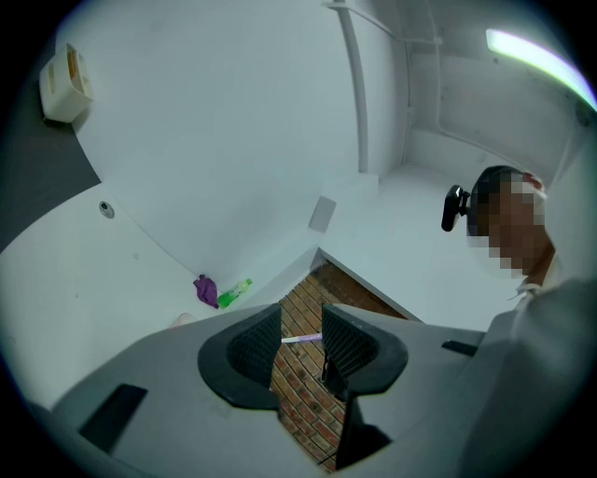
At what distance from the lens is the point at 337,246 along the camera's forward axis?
864mm

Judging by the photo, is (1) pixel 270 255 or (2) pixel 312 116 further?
(1) pixel 270 255

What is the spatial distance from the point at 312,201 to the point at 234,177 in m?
0.495

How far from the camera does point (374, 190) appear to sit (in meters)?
1.067

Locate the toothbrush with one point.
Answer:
(301, 338)

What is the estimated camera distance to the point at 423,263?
2.092 ft

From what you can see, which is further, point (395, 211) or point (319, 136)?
point (395, 211)

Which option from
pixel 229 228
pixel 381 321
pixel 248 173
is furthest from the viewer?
pixel 229 228

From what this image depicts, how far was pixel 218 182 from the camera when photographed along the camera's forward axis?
19.40 inches

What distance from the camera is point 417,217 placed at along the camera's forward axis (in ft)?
2.804

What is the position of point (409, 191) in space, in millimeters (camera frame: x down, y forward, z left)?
(-407, 1059, -982)

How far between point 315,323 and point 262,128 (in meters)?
0.995

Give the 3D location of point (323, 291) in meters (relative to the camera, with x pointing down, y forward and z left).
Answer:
(0.344, 0.842, -0.143)

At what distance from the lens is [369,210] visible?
101.2 centimetres

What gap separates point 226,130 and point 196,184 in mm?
230

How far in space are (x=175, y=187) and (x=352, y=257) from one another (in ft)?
2.950

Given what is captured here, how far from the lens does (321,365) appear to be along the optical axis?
0.557 m

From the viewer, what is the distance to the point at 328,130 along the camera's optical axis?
27.25 inches
